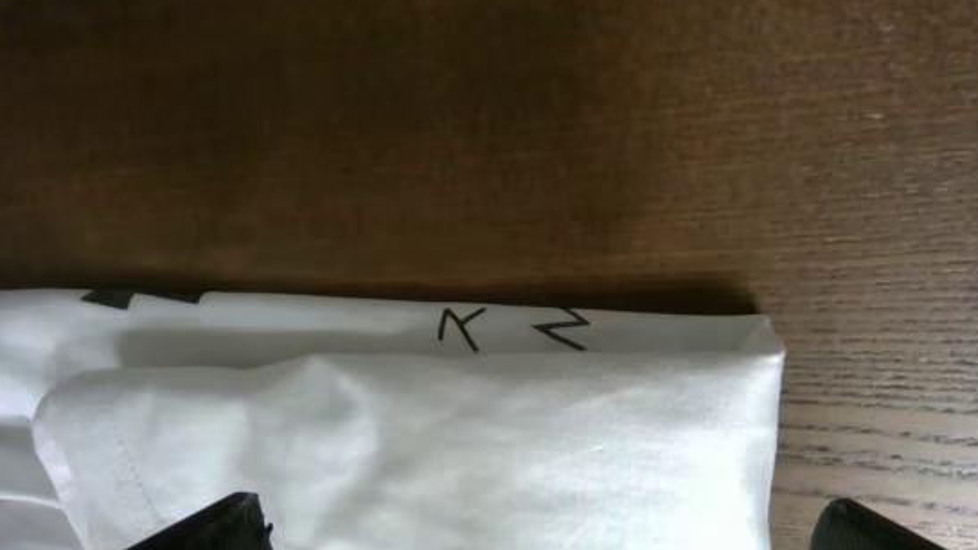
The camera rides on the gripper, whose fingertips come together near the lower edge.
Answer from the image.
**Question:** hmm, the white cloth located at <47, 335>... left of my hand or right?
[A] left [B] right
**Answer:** A

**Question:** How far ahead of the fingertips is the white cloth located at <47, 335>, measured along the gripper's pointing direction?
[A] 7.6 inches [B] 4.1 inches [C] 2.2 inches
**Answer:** B

